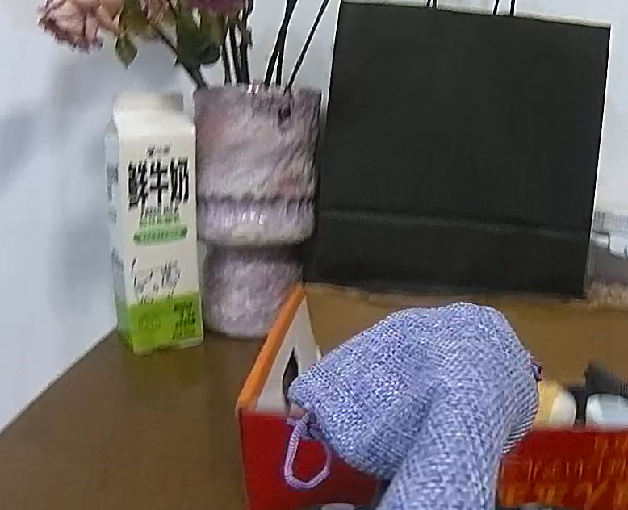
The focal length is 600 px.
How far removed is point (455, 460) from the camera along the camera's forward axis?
101mm

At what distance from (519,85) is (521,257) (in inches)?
6.43

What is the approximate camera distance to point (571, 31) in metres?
0.49

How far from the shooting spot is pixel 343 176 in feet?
1.83

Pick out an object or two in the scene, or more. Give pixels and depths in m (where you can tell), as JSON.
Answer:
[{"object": "woven lilac pouch", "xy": [420, 433]}, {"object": "table", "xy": [61, 482], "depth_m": 0.346}]

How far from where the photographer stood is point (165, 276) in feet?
1.82

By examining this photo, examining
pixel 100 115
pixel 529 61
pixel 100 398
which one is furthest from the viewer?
pixel 100 115

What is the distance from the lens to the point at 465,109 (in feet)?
1.74

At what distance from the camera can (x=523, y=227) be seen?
54.0 centimetres

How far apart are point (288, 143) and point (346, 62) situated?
0.300 ft

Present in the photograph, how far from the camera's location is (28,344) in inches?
30.49

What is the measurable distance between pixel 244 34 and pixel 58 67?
31.7 centimetres

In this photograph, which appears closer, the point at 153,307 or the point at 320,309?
the point at 320,309

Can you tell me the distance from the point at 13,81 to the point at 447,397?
767 mm

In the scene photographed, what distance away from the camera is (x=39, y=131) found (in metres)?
0.71

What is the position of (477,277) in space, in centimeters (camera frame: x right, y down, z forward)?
(15.4, 2.0, 55.7)

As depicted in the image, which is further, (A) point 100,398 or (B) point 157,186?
(B) point 157,186

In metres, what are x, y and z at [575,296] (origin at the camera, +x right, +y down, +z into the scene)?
(0.251, 0.037, 0.542)
